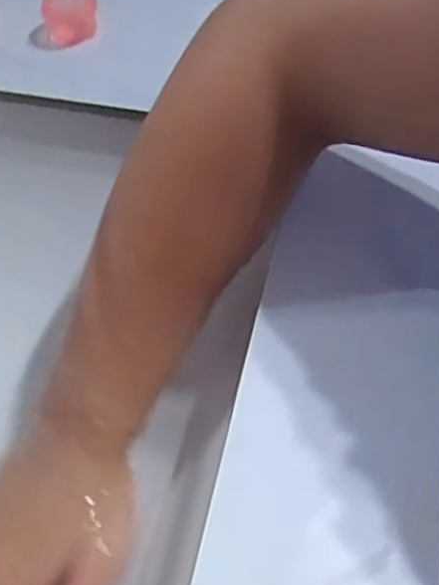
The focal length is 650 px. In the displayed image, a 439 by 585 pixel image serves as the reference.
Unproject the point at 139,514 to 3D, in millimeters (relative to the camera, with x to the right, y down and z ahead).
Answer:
(-43, 115, 348)

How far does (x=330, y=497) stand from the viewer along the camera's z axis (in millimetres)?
282

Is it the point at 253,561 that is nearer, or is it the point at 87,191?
the point at 253,561

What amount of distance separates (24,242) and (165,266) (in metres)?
0.196

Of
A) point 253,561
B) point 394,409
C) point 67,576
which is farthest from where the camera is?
point 67,576

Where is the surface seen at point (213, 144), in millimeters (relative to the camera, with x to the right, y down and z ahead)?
(-3, -71, 305)

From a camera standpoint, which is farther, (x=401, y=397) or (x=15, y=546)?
(x=15, y=546)

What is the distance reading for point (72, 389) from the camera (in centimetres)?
34.5

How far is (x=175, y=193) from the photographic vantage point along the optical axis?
0.319 m

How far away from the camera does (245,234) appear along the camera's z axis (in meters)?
0.322

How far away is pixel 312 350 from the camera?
1.057ft

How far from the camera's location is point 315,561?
10.70 inches

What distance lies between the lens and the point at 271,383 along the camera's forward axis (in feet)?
1.018

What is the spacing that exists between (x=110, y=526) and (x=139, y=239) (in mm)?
148

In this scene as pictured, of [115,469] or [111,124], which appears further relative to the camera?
[111,124]

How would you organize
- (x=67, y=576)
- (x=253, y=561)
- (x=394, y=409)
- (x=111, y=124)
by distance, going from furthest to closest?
(x=111, y=124), (x=67, y=576), (x=394, y=409), (x=253, y=561)

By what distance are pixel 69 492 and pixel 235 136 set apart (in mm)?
202

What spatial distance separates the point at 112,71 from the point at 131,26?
0.047m

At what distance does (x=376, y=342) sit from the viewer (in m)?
0.326

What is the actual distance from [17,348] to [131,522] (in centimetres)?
18.2

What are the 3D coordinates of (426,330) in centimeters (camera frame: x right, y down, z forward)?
(9.9, 1.7, 32.9)

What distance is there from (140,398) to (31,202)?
7.99 inches

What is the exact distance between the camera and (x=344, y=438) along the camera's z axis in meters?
0.296
